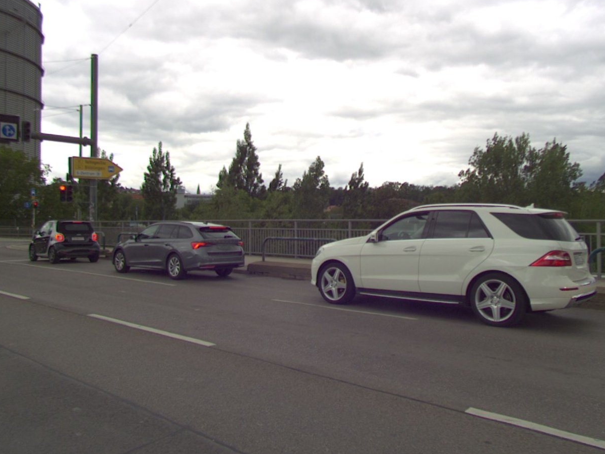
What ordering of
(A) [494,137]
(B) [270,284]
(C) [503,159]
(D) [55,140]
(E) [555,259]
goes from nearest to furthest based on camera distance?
(E) [555,259] < (B) [270,284] < (D) [55,140] < (C) [503,159] < (A) [494,137]

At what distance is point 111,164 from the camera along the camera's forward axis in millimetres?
27769

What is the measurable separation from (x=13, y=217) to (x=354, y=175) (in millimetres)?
60036

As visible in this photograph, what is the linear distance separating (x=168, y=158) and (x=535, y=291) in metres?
33.1

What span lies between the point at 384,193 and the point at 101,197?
3485cm

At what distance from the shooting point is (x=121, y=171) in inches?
1109

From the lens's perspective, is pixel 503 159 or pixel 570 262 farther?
pixel 503 159

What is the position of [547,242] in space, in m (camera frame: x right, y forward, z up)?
(3.30, 6.80, -0.21)

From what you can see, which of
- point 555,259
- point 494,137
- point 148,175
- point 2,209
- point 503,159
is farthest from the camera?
point 2,209

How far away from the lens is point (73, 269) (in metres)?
16.6

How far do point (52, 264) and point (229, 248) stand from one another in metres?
8.47

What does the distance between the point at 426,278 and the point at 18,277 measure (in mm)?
11085

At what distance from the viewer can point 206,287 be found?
1128cm

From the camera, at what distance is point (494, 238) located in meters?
7.24

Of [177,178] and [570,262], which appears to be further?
[177,178]

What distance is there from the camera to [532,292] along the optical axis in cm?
707

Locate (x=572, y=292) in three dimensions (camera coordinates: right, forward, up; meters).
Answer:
(3.53, 6.63, -0.83)

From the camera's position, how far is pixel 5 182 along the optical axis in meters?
77.4

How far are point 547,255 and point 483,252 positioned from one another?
0.85m

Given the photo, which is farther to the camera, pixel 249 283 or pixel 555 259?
pixel 249 283

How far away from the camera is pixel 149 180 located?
36890 mm

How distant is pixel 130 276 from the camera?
13948mm

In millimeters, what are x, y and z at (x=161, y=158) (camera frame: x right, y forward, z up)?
(-10445, 37111, 4965)
